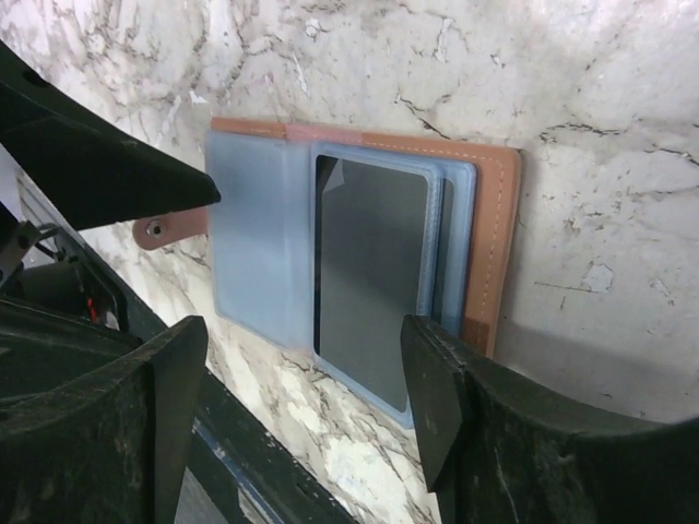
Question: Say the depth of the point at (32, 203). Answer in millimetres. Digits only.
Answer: 617

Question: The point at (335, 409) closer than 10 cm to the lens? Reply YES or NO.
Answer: NO

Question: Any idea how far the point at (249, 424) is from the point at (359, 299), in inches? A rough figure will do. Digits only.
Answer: 6

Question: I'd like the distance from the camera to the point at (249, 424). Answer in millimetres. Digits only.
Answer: 293

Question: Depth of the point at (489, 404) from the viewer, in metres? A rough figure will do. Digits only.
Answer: 0.08

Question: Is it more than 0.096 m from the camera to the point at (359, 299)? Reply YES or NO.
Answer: YES

